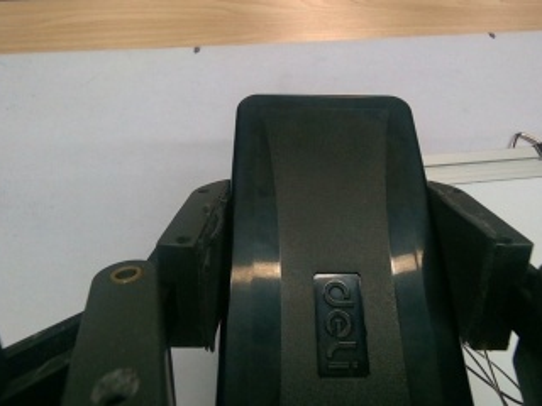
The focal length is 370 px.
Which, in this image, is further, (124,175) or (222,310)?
(124,175)

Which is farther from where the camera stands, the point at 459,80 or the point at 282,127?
the point at 459,80

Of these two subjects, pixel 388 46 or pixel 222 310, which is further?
pixel 388 46

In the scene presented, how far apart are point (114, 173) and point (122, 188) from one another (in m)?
0.011

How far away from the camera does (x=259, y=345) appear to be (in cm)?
7.2

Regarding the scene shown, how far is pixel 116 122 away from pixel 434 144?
0.563 ft

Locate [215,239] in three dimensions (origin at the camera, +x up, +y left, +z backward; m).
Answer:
(-0.008, 0.012, -0.081)

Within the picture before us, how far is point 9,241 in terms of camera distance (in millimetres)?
163

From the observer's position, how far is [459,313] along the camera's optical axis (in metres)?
0.076

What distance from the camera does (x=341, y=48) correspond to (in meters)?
0.239

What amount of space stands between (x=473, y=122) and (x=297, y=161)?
0.157m

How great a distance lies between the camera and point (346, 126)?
0.098 metres

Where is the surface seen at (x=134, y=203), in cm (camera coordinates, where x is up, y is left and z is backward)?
(0.0, 6.3, -17.3)

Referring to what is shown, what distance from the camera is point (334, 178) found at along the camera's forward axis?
9.0cm

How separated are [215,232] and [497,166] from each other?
15.1cm

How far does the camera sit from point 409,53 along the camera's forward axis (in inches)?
9.30

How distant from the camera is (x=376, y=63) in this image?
23.1 cm
